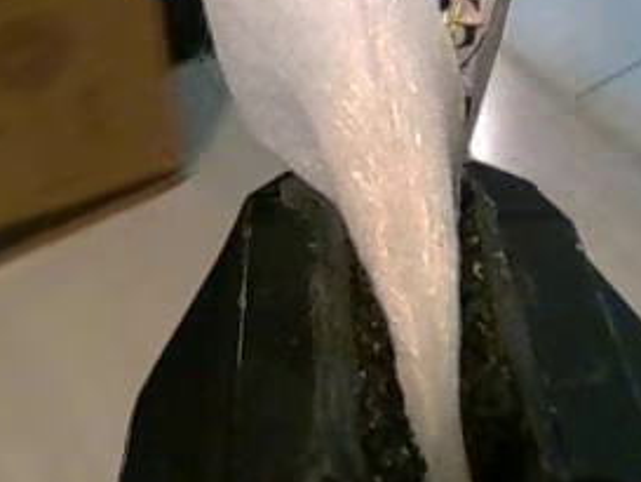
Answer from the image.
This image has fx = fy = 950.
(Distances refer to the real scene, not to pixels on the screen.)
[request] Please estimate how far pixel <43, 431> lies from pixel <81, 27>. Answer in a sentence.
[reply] In the real scene, pixel <43, 431> and pixel <81, 27> are separated by 0.352 m, point to point.
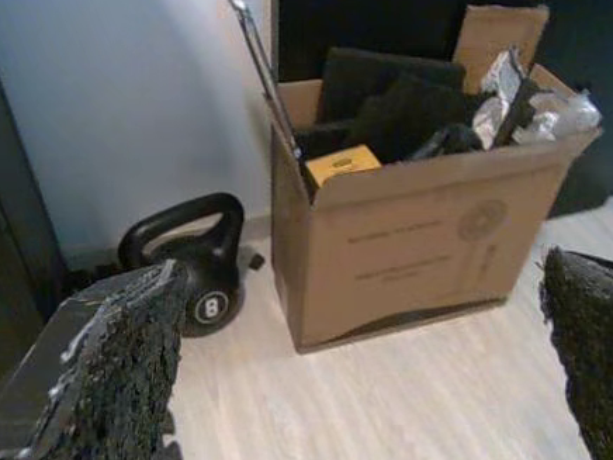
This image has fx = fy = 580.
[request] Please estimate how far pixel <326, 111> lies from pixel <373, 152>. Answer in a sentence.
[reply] In the real scene, pixel <326, 111> and pixel <373, 152> are separated by 0.088 m, point to point.
